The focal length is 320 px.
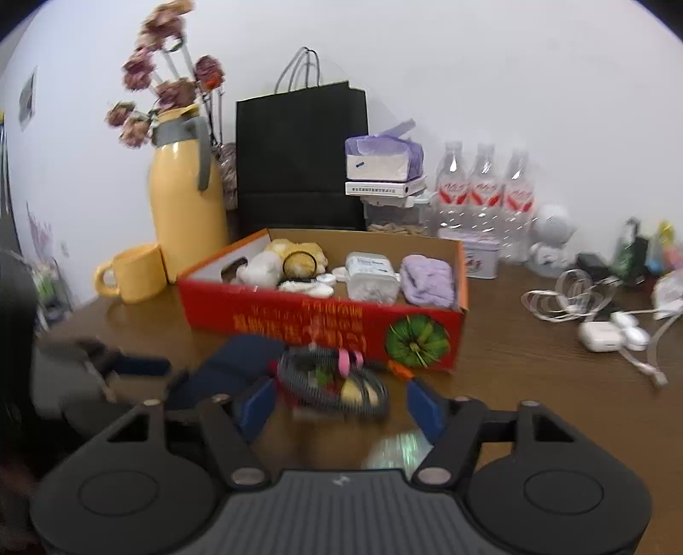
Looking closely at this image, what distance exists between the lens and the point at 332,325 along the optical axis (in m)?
0.297

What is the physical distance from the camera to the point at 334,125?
0.471 metres

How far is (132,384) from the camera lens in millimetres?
279

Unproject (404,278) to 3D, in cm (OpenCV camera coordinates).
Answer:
(8.1, -3.8, 42.6)

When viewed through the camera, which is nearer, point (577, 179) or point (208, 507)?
point (208, 507)

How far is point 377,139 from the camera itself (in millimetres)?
429

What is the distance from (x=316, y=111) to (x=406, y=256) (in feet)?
0.980

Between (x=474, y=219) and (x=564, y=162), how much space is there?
23.0 centimetres

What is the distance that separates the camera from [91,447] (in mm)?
51

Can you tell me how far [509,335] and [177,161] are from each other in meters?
0.552

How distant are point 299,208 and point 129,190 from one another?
707 millimetres

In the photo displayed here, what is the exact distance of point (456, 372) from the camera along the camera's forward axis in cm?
29.2

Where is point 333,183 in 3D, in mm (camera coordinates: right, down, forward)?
(-19, -212, 520)

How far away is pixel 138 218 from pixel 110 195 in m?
0.197

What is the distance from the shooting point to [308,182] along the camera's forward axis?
21.03 inches

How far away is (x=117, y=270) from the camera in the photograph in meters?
0.434

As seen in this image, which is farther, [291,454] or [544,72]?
[544,72]

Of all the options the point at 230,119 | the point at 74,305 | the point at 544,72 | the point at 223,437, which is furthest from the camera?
the point at 74,305

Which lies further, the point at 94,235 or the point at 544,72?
the point at 94,235

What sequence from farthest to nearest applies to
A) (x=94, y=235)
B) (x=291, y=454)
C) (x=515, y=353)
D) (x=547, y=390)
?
1. (x=94, y=235)
2. (x=515, y=353)
3. (x=547, y=390)
4. (x=291, y=454)

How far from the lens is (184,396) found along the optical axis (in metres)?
0.231

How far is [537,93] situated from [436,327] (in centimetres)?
51.9

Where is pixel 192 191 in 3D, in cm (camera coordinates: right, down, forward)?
(-24.8, -18.7, 45.2)
